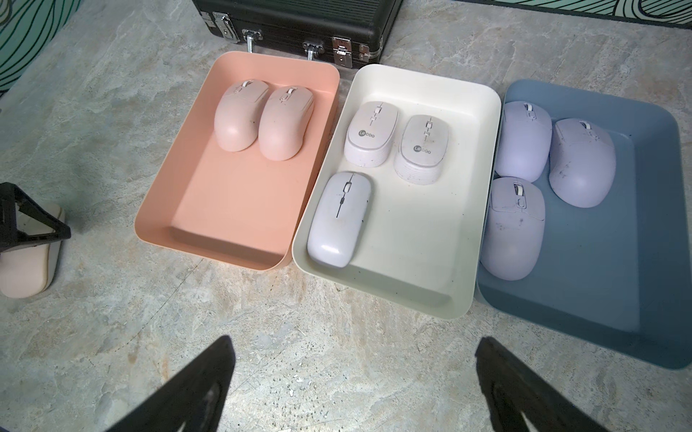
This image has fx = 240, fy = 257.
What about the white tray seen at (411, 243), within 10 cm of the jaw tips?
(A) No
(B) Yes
A
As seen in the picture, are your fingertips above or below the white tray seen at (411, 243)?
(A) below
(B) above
A
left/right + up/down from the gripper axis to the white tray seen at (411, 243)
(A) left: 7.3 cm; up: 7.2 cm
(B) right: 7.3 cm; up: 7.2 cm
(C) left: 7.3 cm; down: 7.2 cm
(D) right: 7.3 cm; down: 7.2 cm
D
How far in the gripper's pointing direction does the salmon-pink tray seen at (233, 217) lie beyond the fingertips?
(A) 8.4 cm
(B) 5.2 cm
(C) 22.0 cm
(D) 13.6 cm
C
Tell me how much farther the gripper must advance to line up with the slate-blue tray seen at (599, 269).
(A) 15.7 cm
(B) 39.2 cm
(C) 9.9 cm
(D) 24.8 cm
A
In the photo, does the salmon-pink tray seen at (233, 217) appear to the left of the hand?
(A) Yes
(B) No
A
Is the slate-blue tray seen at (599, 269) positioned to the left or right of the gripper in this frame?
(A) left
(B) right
B
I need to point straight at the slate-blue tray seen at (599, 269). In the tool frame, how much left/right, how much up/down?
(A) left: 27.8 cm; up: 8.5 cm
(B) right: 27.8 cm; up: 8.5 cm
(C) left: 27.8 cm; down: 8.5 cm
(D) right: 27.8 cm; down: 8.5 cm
D
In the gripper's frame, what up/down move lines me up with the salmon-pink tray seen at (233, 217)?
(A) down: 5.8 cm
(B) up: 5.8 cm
A
